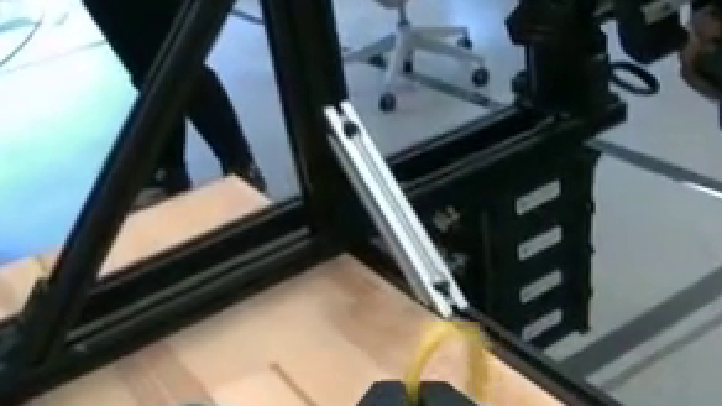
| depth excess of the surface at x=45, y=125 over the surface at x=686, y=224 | 3 ft. |
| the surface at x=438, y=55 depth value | 11 ft. |
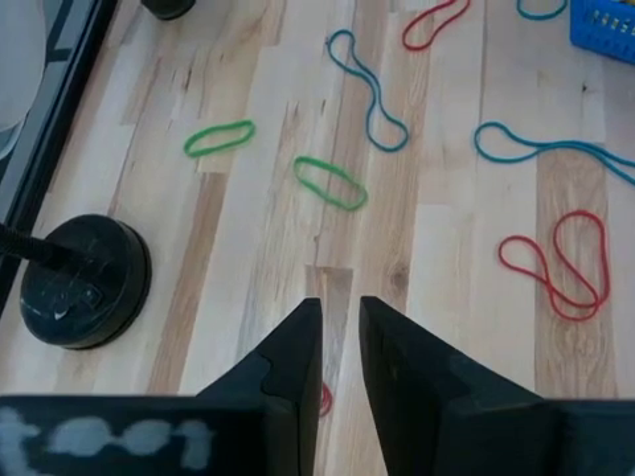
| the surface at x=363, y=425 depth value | 1 ft. |
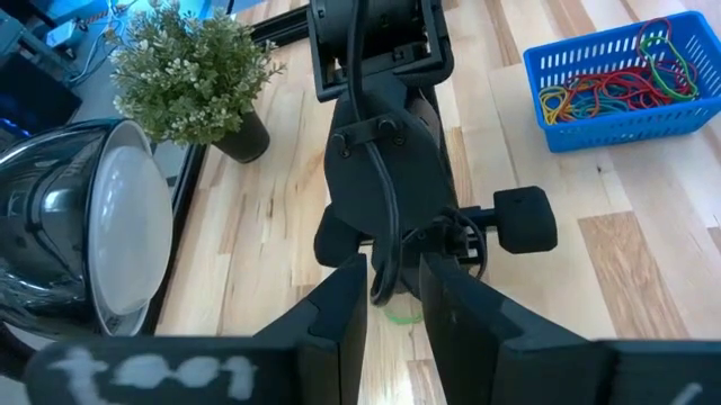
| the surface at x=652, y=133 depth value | 1 ft. |
